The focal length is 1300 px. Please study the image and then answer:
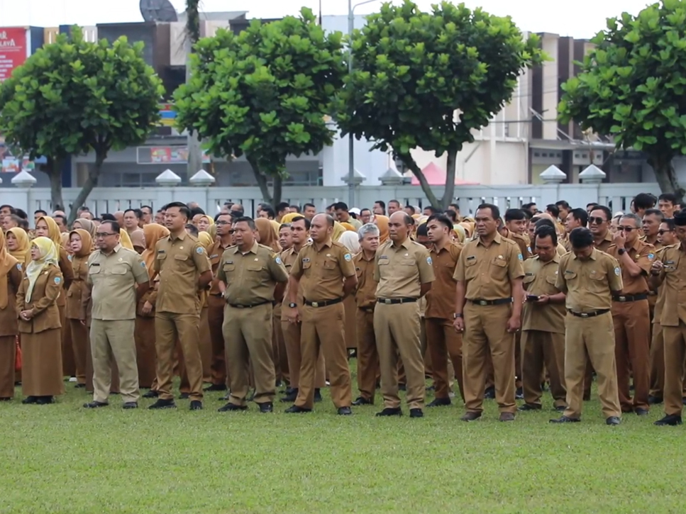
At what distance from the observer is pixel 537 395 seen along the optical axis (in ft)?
42.1

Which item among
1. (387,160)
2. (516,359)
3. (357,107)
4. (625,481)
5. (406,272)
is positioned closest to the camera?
(625,481)

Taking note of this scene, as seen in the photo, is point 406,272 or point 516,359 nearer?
point 406,272

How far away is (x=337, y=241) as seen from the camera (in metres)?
13.9

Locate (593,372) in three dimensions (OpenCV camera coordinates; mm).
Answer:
(2591, 1197, 13470)

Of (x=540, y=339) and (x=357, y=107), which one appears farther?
(x=357, y=107)

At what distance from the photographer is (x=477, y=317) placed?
39.0 ft

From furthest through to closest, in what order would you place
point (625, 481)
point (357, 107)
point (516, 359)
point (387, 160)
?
point (387, 160) > point (357, 107) > point (516, 359) > point (625, 481)

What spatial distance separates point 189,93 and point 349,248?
16.0 metres

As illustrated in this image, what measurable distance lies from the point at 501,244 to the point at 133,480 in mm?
4476

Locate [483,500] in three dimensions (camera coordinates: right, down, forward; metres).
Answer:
(0.89, 1.55, 8.29)

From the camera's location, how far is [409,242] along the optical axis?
1227 centimetres

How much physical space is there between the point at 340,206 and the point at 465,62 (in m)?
10.4

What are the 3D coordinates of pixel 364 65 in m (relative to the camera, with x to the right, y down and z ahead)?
(0.48, -4.23, 28.65)

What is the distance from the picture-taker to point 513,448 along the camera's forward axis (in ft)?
33.2

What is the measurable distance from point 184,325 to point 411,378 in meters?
2.35

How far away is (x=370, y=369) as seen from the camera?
1311 cm

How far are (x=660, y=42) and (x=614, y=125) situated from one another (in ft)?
6.38

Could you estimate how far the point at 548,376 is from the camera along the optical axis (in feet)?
43.5

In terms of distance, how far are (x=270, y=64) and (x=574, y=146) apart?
27.4 m

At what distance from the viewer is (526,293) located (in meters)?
12.8

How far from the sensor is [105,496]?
8.43 m

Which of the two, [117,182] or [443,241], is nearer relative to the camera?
[443,241]
